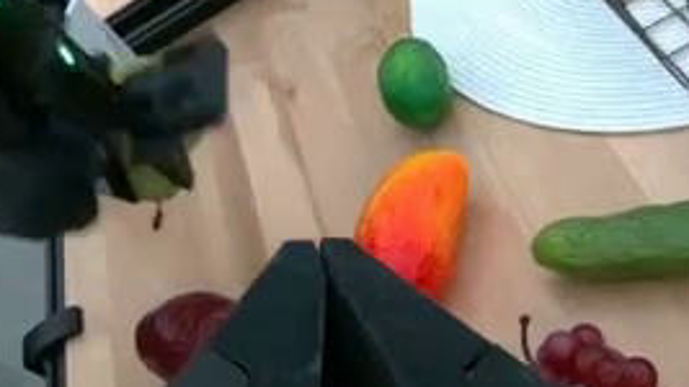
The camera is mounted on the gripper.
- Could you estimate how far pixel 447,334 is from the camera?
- 7.9 cm.
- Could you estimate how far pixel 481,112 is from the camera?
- 58.5 cm.
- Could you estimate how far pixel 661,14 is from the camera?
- 55.9 cm.
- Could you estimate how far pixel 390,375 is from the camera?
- 7.3 cm.
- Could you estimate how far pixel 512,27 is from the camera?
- 60.8 cm.
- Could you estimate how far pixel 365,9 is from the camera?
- 69.5 cm.
